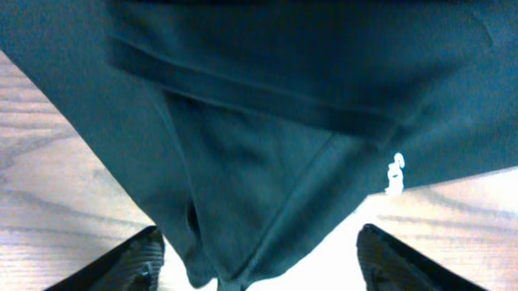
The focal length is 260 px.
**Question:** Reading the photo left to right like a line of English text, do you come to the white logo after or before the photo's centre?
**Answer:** after

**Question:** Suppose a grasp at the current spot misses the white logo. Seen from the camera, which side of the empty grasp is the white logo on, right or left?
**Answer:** right

